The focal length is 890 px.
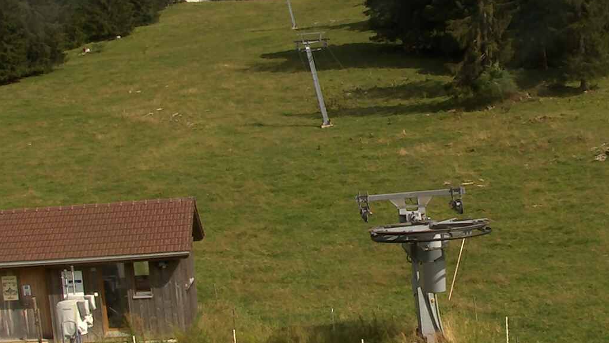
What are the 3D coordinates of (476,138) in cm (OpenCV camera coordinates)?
(836, -159, 4276)

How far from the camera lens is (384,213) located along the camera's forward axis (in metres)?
34.8

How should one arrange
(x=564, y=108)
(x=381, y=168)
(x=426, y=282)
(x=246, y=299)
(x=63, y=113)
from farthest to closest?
1. (x=63, y=113)
2. (x=564, y=108)
3. (x=381, y=168)
4. (x=246, y=299)
5. (x=426, y=282)

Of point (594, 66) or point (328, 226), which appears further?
point (594, 66)

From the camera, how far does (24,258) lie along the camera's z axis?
2250 centimetres

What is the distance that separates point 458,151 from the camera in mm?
40975

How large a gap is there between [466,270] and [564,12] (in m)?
26.6

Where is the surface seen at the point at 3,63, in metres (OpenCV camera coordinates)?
(-22.64, -8.21, 69.57)

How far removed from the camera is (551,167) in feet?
123

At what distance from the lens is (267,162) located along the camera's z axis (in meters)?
42.5

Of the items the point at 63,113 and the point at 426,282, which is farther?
the point at 63,113

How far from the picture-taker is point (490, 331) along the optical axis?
20.9 m

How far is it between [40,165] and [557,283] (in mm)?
28994

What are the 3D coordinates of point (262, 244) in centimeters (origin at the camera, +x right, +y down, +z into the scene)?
(-145, 257, 3200)

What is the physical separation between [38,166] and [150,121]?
8.82m

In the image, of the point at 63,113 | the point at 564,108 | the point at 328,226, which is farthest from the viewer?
the point at 63,113

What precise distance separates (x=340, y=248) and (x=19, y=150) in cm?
2497

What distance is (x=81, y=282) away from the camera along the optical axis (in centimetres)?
2267

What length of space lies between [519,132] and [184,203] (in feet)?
79.9

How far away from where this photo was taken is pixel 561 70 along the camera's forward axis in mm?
50889

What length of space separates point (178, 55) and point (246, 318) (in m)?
56.3

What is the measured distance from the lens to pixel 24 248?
74.6 feet

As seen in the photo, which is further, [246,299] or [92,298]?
[246,299]
